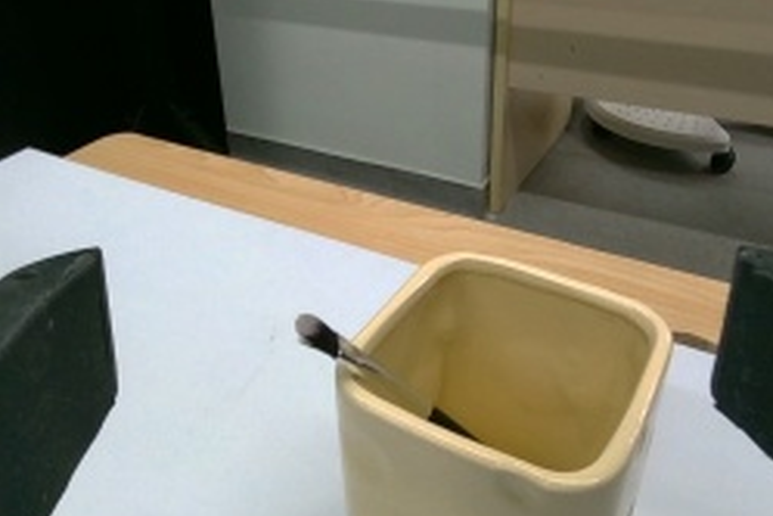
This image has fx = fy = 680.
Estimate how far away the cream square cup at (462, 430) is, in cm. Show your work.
Real size ≈ 8.2 cm
Edges: (339, 430), (650, 430)
Size in the image = 650 − 339 = 311 px
Distance = focal length × real size ÷ size in the image = 680 × 8.2 ÷ 311 = 17.9 cm
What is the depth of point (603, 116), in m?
1.815
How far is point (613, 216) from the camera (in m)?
1.573
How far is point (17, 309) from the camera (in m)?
0.074
